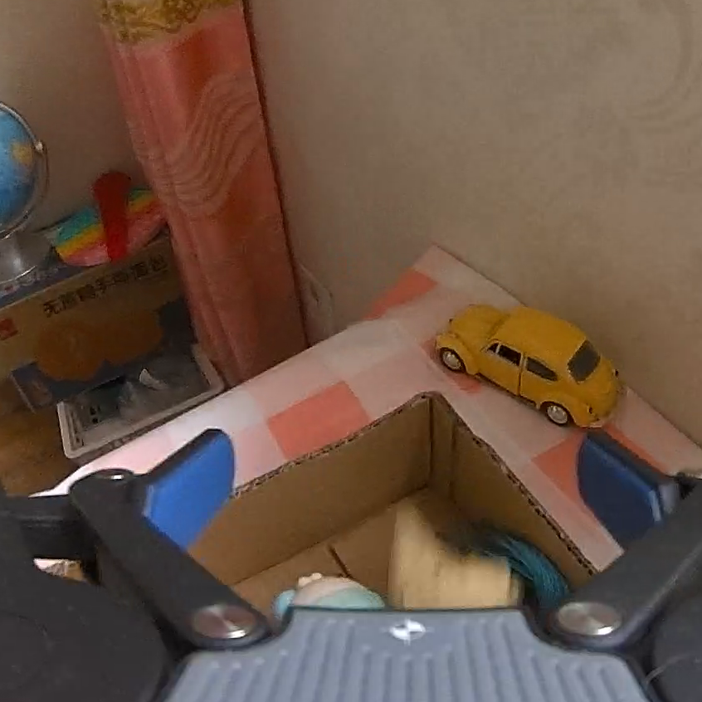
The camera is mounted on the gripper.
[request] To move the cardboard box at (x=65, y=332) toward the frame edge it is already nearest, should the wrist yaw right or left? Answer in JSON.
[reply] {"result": "right"}
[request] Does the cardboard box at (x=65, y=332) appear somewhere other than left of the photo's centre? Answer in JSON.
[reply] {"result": "no"}
